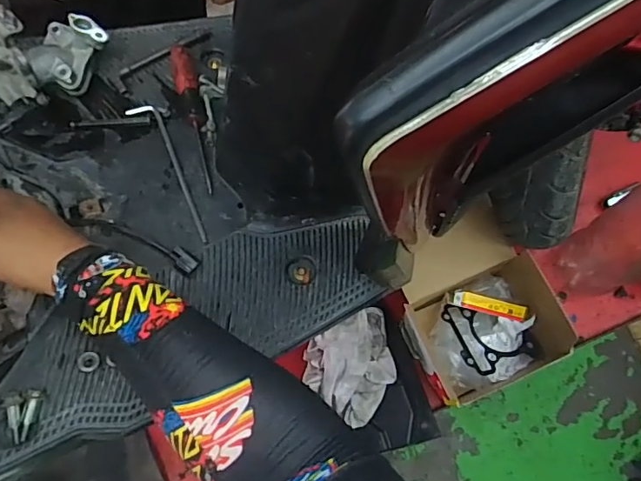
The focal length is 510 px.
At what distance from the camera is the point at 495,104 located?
14.2cm

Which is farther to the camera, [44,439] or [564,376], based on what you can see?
[564,376]

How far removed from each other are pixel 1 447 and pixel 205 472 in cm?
17.5

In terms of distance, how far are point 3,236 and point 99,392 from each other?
146 millimetres

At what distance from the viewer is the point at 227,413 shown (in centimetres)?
34.6

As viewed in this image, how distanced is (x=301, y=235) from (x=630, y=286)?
49.6cm

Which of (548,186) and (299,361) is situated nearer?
(548,186)

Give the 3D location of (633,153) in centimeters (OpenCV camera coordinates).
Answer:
(53.9, -14.9, 86.3)

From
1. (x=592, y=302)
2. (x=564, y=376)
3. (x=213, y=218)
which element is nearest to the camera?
(x=213, y=218)

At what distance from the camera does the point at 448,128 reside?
5.62 inches

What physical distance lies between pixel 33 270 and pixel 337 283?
25.3 cm

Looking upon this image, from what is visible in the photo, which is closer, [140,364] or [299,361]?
[140,364]

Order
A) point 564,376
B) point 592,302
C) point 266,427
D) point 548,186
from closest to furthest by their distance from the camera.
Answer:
point 266,427
point 548,186
point 592,302
point 564,376

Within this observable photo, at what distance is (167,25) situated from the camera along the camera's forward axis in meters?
0.588

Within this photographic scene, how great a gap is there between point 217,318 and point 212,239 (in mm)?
78

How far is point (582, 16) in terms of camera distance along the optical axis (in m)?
0.129

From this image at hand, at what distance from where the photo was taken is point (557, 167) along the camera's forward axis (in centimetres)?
43.1

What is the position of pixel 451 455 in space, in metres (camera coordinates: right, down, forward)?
(0.340, 0.557, 1.301)

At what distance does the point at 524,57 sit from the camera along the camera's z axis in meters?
0.132

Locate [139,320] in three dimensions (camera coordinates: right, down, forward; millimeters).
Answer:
(-130, 58, 374)

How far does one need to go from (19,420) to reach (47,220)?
158 mm

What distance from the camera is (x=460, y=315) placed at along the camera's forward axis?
64.2 centimetres

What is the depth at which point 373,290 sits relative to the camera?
0.488 m
